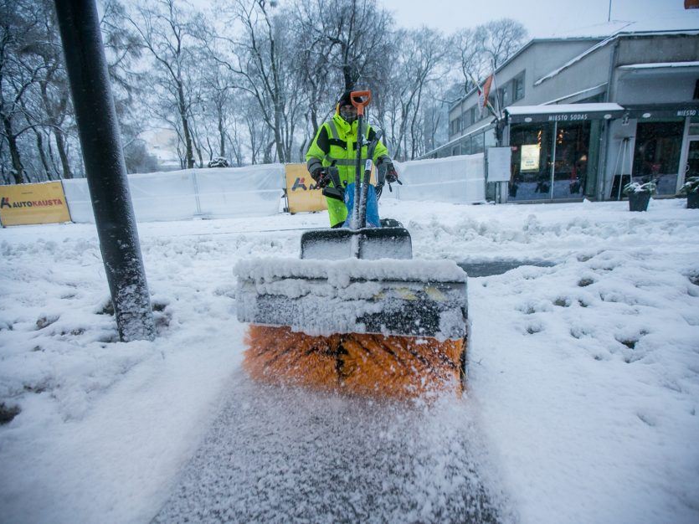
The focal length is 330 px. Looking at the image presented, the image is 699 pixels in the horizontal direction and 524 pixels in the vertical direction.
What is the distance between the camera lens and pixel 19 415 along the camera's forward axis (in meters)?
1.72

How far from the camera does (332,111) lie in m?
22.9

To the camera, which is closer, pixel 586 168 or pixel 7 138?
pixel 586 168

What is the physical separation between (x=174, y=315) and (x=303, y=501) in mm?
2219

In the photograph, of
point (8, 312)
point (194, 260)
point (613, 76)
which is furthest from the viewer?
point (613, 76)

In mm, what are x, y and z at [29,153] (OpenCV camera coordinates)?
(-33027, -11229, 34993)

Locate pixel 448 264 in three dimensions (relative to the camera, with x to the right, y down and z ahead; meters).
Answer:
(0.46, 0.01, 1.49)

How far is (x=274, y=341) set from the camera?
2.06 m

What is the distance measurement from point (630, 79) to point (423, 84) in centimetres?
2466

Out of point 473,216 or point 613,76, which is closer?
point 473,216

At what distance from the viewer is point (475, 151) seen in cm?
1752

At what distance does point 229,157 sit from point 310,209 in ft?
147

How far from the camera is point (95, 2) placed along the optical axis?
2130 mm

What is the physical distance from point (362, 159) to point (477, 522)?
2.82 m

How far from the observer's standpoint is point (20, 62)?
18567 millimetres

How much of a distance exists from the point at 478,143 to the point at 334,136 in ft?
52.4

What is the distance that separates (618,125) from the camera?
1283cm

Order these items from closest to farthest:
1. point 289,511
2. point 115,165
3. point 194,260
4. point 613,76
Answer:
point 289,511 < point 115,165 < point 194,260 < point 613,76

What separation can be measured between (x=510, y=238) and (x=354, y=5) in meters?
18.3

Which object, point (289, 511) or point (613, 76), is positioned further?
point (613, 76)

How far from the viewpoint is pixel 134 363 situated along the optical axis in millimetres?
2235

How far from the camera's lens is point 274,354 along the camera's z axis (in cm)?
206

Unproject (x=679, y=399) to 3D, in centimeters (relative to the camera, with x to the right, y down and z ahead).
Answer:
(170, 71, 162)
